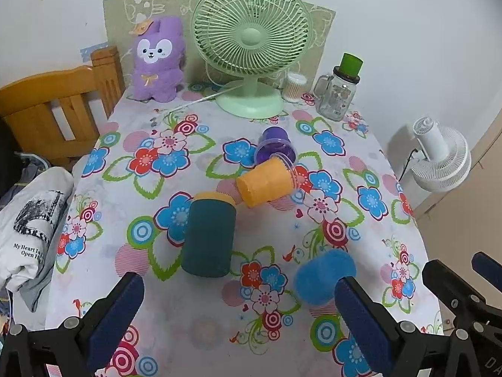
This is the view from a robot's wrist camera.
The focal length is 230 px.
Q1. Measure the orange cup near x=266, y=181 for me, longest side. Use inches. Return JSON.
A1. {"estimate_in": 3.6}

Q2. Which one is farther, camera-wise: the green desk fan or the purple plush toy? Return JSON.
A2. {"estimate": "purple plush toy"}

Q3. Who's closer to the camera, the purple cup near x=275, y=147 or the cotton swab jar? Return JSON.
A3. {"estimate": "purple cup"}

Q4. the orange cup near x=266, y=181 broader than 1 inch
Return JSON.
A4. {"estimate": true}

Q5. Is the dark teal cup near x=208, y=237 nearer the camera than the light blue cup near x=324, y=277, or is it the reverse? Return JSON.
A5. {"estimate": "light blue cup"}

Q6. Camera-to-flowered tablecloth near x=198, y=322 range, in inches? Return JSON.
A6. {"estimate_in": 11.1}

